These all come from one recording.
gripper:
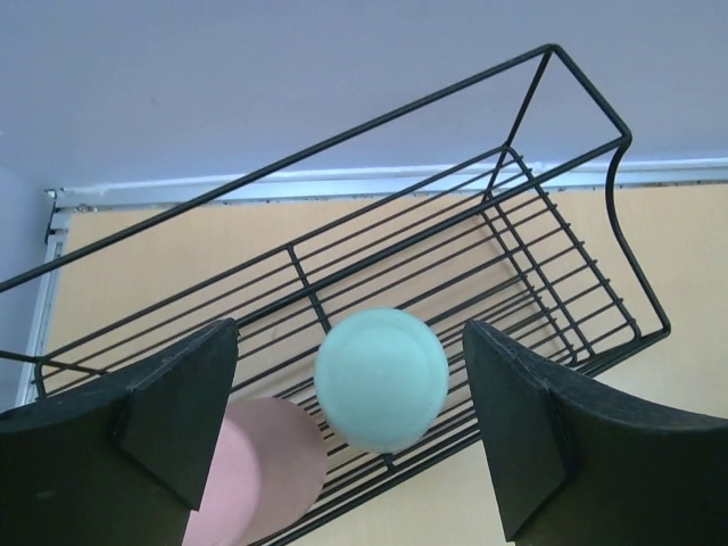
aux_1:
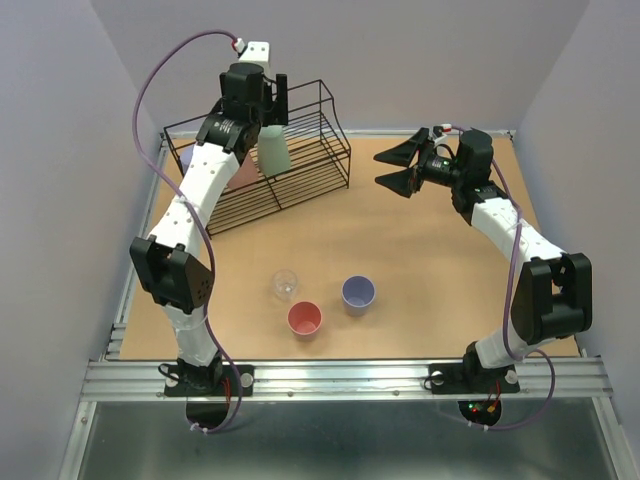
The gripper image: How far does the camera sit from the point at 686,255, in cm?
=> approximately 49.5 centimetres
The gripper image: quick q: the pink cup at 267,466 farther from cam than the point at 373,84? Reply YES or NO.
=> NO
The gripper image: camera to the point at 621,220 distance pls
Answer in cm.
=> approximately 51.1 centimetres
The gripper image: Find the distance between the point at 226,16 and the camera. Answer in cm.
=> approximately 34.4 centimetres
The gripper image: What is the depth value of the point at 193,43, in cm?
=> approximately 36.7 centimetres
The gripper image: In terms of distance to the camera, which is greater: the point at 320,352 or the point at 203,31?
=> the point at 203,31
